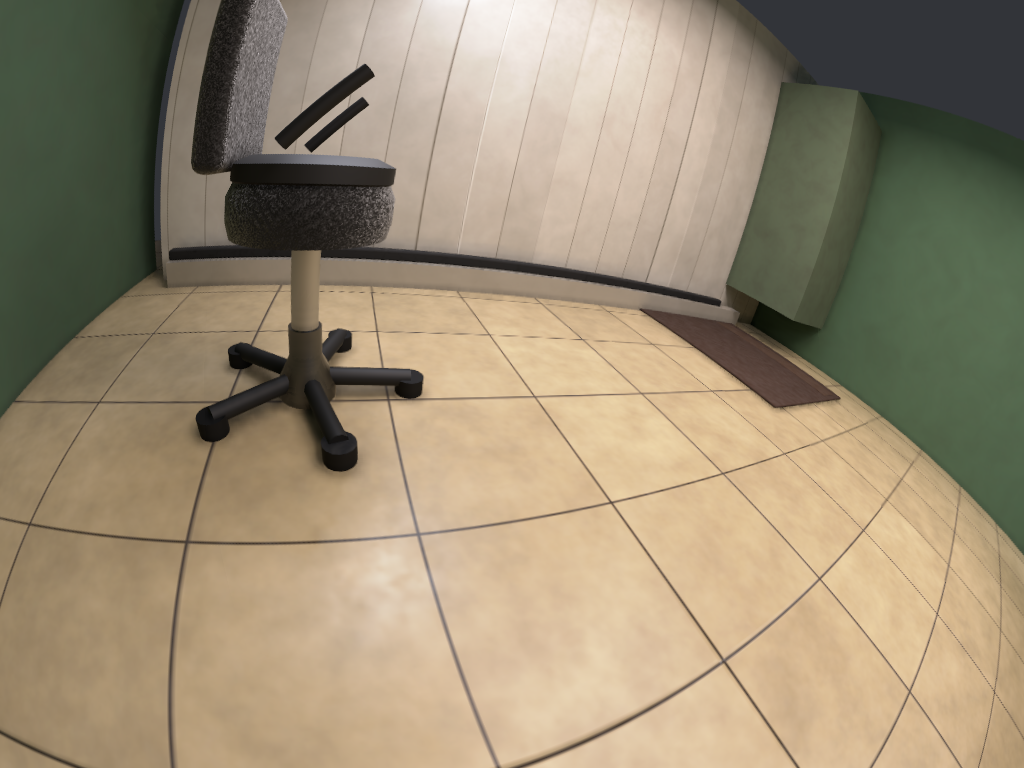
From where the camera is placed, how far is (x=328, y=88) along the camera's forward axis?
4.737 feet

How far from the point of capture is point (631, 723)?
1.532 ft

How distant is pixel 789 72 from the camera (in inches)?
83.93

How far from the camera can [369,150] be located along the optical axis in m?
1.718

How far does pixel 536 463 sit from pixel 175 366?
1.252 metres

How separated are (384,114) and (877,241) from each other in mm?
3927

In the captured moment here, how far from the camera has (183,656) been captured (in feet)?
1.204

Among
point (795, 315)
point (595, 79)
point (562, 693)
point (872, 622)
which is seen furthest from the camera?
point (795, 315)

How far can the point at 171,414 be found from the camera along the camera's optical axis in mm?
817

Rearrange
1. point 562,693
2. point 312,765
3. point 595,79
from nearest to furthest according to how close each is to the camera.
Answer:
point 312,765 → point 562,693 → point 595,79

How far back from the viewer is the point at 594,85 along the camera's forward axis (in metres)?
1.887

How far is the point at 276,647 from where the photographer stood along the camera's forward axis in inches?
18.10

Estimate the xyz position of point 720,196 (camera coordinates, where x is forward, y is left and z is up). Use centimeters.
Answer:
(264.8, -171.1, 153.9)

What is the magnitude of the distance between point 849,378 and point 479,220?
3.391 meters

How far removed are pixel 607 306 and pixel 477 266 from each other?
0.982 meters

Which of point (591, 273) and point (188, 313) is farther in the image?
point (591, 273)

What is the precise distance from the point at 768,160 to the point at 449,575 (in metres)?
3.825

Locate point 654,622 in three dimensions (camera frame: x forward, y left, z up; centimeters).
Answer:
(66.3, -29.1, -48.8)

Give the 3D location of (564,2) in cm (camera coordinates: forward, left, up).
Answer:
(151.4, -31.0, 225.0)

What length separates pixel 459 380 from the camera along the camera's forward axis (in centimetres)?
133.8

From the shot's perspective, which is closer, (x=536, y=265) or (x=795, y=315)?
(x=536, y=265)

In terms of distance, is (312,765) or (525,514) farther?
(525,514)

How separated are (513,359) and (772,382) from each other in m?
1.709
